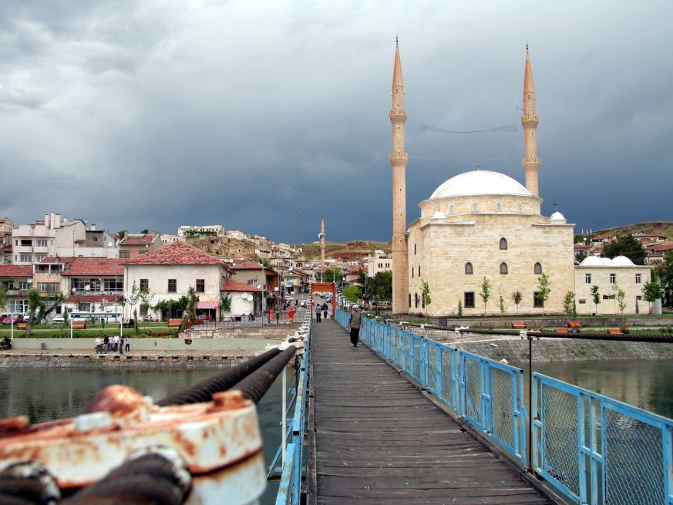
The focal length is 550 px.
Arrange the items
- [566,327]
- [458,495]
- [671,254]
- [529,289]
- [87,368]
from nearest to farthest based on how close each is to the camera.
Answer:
[458,495] → [87,368] → [566,327] → [529,289] → [671,254]

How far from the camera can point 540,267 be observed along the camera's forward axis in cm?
3992

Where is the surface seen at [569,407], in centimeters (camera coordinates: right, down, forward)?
(209, 139, 496)

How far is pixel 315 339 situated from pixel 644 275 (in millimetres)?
35205

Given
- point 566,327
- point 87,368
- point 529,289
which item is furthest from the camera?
point 529,289

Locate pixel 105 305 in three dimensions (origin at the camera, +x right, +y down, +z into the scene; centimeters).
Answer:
(-1528, 352, 3627)

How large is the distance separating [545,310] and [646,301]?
10257mm

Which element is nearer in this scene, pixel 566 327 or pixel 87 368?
pixel 87 368

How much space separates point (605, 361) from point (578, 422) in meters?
29.6

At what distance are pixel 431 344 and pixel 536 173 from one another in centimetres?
3900

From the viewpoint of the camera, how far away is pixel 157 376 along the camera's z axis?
2577cm

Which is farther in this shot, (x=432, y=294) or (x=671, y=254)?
(x=671, y=254)

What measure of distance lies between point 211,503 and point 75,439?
0.25 metres

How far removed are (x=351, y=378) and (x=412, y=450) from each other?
14.9 ft

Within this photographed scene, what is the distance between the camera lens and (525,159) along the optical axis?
44516mm

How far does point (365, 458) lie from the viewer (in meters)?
5.66

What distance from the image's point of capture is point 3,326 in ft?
112

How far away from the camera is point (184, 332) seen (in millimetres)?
30128

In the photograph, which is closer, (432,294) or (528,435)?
(528,435)

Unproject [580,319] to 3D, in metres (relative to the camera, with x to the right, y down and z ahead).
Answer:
(15.73, 4.32, 35.61)

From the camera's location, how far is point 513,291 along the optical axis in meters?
39.1

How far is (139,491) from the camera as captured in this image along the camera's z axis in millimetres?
731

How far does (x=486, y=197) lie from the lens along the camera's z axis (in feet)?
136
